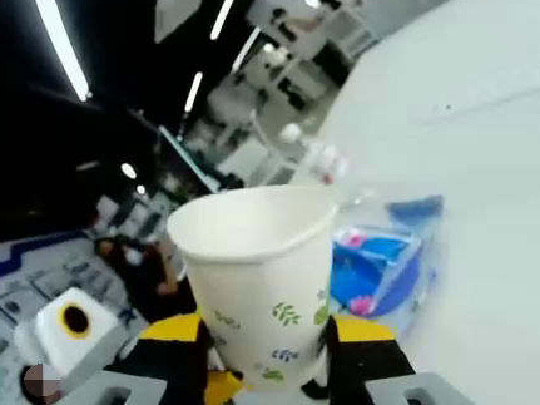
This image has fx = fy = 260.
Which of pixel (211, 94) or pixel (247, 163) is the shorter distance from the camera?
It's pixel (247, 163).

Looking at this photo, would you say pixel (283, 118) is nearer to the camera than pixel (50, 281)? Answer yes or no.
No.

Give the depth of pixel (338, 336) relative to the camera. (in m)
Around 0.08 meters.

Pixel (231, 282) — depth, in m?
It's about 0.07 meters away.

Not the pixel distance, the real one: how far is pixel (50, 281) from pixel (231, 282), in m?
3.51 meters or so.

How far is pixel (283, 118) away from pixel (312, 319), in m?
Best guess: 4.74 meters.

